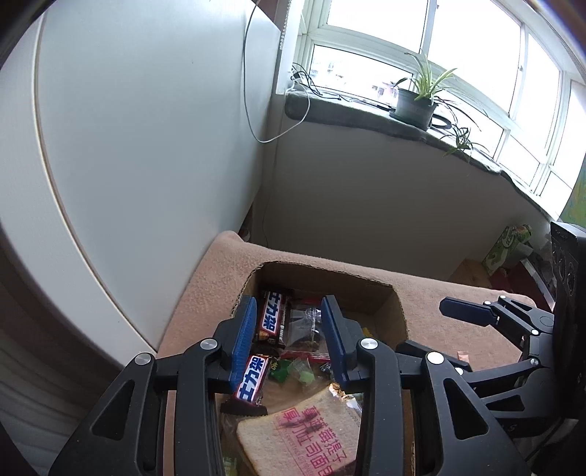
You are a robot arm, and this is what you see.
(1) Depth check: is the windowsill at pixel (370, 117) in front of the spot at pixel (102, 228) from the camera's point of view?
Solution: No
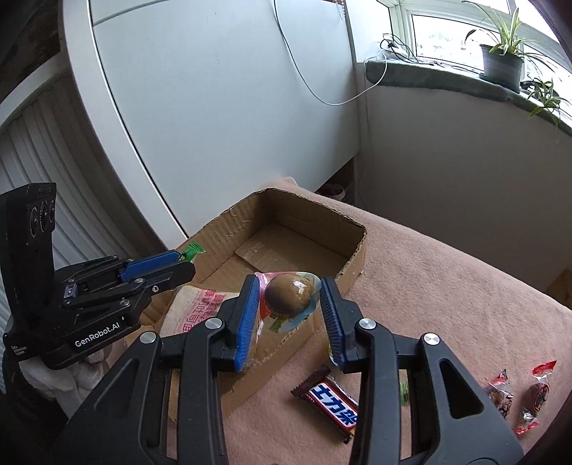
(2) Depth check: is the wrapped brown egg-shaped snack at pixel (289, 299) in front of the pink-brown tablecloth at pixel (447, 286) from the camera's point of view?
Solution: Yes
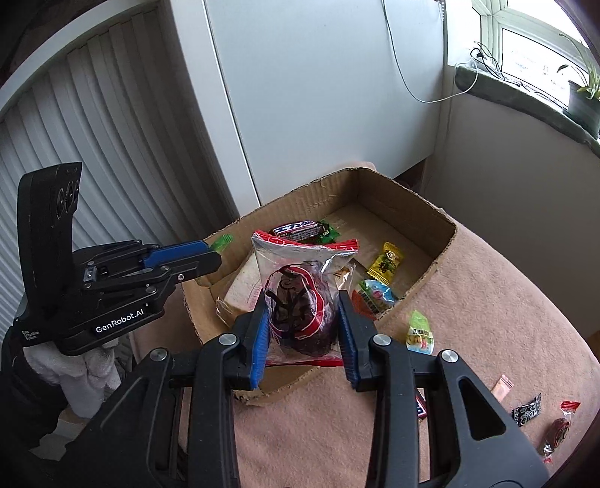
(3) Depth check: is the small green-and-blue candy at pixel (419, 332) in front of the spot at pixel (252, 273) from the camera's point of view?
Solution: Yes
